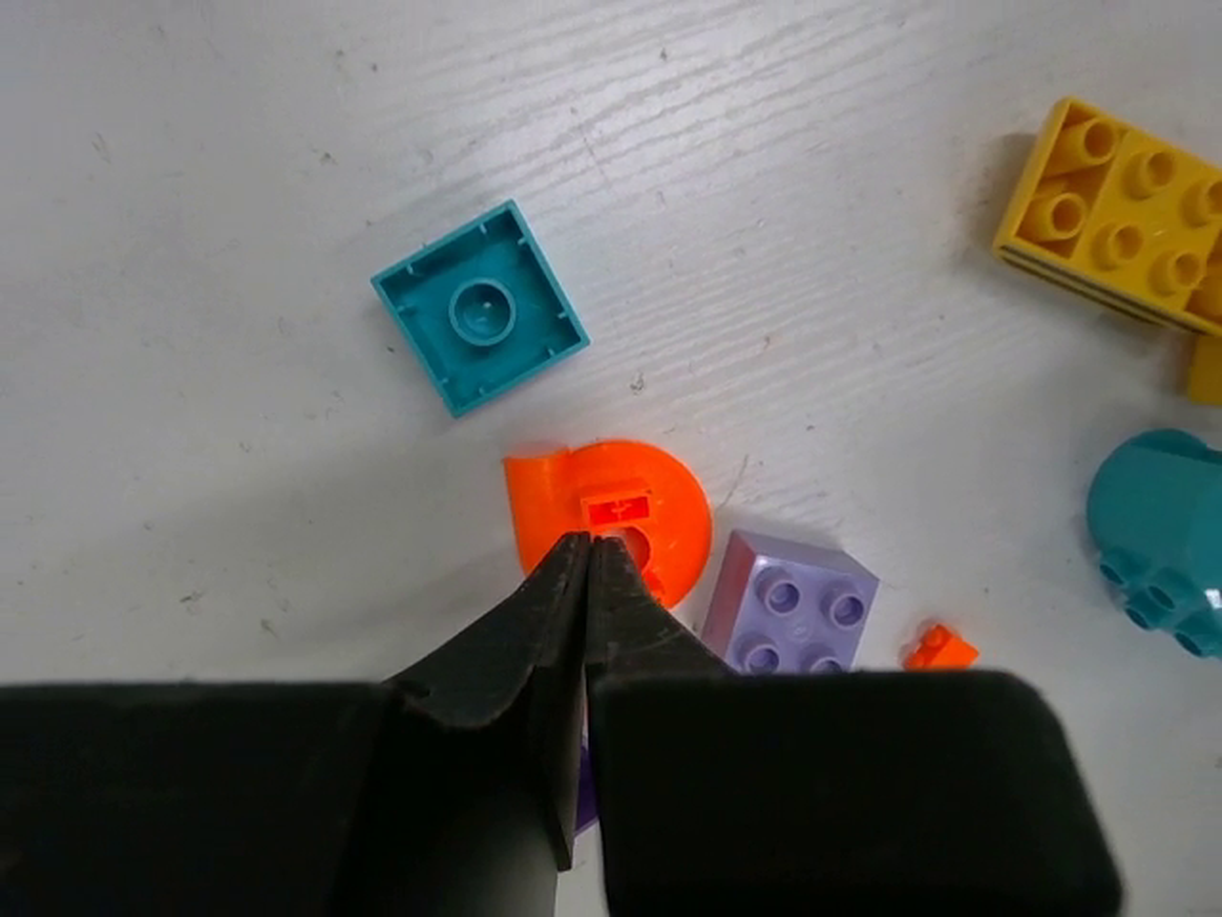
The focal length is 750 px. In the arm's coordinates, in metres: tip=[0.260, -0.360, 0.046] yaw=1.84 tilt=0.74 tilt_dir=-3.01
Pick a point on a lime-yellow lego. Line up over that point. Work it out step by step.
Lime-yellow lego: pixel (1114, 214)
Spot straight below the gripper: (578, 523)
Error right in the picture ~ 0.116 m
Error up in the picture ~ 0.068 m
Picture right, in the arm's axes = (cos(yaw), sin(yaw)) = (cos(1.84), sin(1.84)) = (-0.266, 0.964)
Picture up, in the arm's axes = (-sin(yaw), cos(yaw)) = (-0.964, -0.266)
Move = error right * picture right + error up * picture up = 0.116 * (-0.266, 0.964) + 0.068 * (-0.964, -0.266) = (-0.096, 0.094) m
Target = tip + move = (0.260, -0.360) + (-0.096, 0.094) = (0.164, -0.266) m
Distance to move = sqrt((-0.096)**2 + 0.094**2) = 0.134 m
Lined up already (within 0.02 m)? 0.134 >= 0.02, so no
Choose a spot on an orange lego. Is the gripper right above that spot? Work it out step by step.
Orange lego: pixel (621, 488)
Spot straight below the gripper: (578, 523)
Error right in the picture ~ 0.010 m
Error up in the picture ~ 0.009 m
Picture right, in the arm's axes = (cos(yaw), sin(yaw)) = (cos(1.84), sin(1.84)) = (-0.266, 0.964)
Picture up, in the arm's axes = (-sin(yaw), cos(yaw)) = (-0.964, -0.266)
Move = error right * picture right + error up * picture up = 0.010 * (-0.266, 0.964) + 0.009 * (-0.964, -0.266) = (-0.011, 0.007) m
Target = tip + move = (0.260, -0.360) + (-0.011, 0.007) = (0.249, -0.353) m
Distance to move = sqrt((-0.011)**2 + 0.007**2) = 0.013 m
Lined up (within 0.02 m)? 0.013 < 0.02, so yes
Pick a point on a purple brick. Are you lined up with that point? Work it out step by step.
Purple brick: pixel (791, 600)
Spot straight below the gripper: (578, 523)
Error right in the picture ~ 0.047 m
Error up in the picture ~ -0.017 m
Picture right, in the arm's axes = (cos(yaw), sin(yaw)) = (cos(1.84), sin(1.84)) = (-0.266, 0.964)
Picture up, in the arm's axes = (-sin(yaw), cos(yaw)) = (-0.964, -0.266)
Move = error right * picture right + error up * picture up = 0.047 * (-0.266, 0.964) + (-0.017) * (-0.964, -0.266) = (0.004, 0.050) m
Target = tip + move = (0.260, -0.360) + (0.004, 0.050) = (0.264, -0.310) m
Distance to move = sqrt(0.004**2 + 0.050**2) = 0.050 m
Lined up (within 0.02 m)? 0.050 >= 0.02, so no
